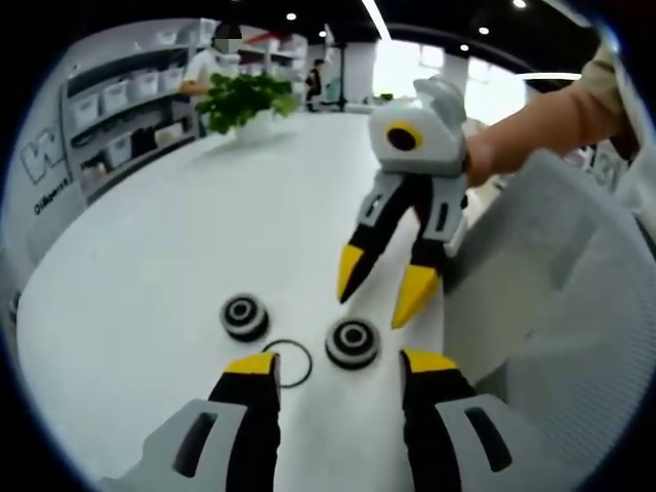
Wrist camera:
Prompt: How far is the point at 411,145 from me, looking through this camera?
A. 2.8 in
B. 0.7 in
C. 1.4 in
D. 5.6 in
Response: D.

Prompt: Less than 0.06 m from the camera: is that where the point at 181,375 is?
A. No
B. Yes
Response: A.

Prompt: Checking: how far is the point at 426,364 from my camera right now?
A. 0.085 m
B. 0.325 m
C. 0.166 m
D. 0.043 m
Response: A.

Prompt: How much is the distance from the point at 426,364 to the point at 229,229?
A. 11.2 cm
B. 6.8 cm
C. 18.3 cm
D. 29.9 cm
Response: D.

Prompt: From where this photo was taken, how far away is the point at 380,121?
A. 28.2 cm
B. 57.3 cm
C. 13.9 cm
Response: C.

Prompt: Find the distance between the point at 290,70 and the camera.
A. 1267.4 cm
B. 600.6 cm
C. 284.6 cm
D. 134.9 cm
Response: C.

